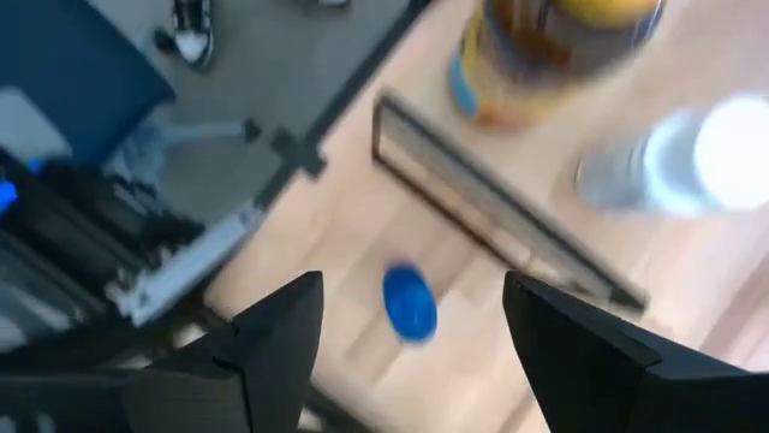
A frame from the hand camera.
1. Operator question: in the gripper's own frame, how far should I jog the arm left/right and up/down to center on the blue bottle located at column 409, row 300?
right: 1.1 cm; down: 11.3 cm
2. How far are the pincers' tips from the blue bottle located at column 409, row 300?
20.5 cm
